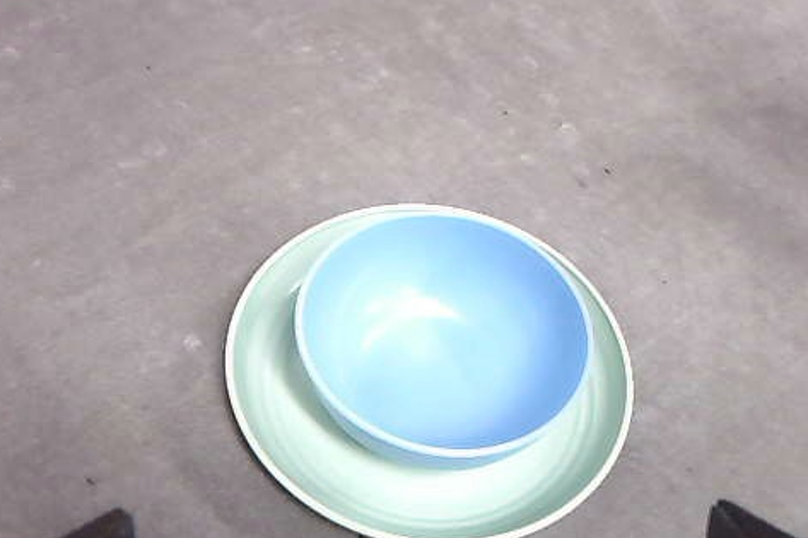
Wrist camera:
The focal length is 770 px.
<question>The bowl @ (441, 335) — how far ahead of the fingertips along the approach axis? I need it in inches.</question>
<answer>Close to 11 inches.</answer>
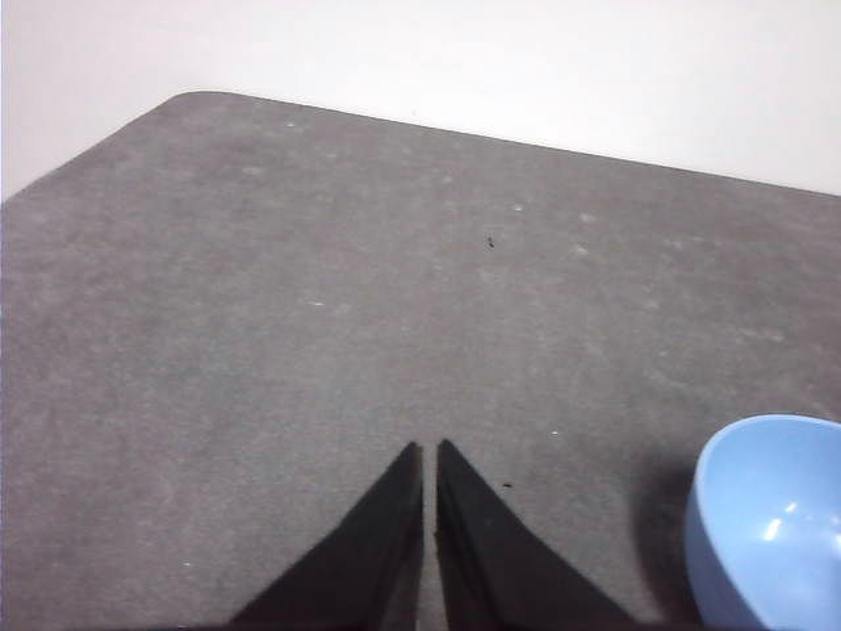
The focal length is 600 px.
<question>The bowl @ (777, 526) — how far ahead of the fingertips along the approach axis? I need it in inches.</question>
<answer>Close to 4 inches.</answer>
